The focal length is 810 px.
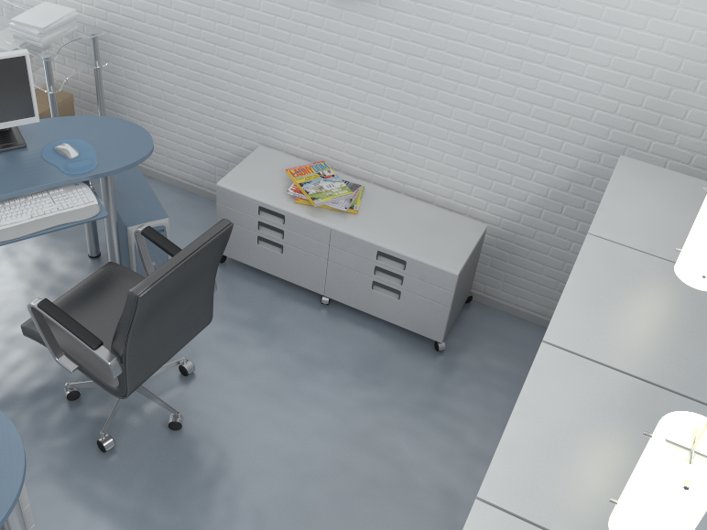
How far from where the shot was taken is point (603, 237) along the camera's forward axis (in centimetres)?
268

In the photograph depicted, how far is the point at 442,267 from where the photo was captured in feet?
11.6

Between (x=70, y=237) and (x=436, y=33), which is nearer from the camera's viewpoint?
(x=436, y=33)

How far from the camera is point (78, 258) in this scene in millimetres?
4058

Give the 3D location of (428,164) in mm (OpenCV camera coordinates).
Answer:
(351, -475, 3820)

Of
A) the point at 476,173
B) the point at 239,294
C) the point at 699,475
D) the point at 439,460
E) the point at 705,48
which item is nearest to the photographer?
the point at 699,475

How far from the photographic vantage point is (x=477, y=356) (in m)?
3.82

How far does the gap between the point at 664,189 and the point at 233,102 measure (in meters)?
2.17

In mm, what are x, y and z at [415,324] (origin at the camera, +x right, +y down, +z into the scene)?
(286, 275, 3790)

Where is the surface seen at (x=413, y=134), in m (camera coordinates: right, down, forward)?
(0.28, -0.61, 3.76)

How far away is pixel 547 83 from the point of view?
3346 millimetres

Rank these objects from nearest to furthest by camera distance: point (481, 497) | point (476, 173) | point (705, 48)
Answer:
point (481, 497), point (705, 48), point (476, 173)

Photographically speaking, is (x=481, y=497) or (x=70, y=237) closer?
(x=481, y=497)

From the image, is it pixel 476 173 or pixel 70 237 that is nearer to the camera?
pixel 476 173

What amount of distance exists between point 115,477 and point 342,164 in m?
1.82

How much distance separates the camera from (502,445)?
1.99 metres

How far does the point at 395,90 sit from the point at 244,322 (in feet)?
4.22

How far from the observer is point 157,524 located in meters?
3.00

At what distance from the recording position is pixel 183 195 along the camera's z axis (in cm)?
455

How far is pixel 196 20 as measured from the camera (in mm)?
3936

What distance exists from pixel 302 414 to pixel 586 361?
1.53 metres

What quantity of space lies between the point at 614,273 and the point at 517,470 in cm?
87

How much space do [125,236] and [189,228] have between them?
0.66 metres
